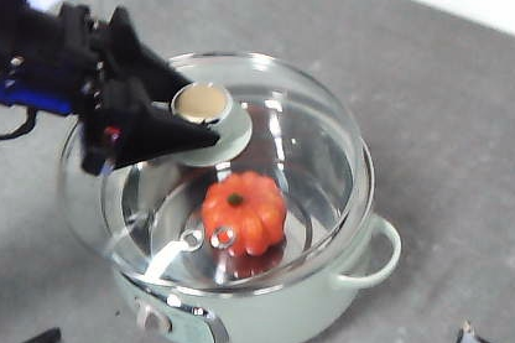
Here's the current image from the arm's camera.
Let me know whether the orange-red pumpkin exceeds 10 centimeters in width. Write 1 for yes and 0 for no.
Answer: 0
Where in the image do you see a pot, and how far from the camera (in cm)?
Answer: <277, 313>, 44.7 centimeters
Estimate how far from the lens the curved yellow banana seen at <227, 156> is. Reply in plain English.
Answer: This image doesn't seem to have a curved yellow banana in it.
